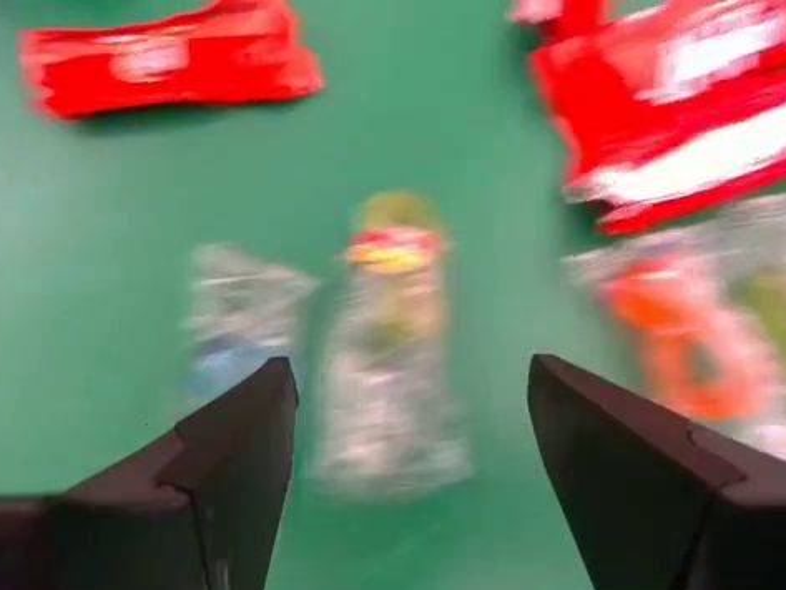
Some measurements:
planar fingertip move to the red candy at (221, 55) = left 0.053 metres, then up 0.068 metres
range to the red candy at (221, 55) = 0.167 metres
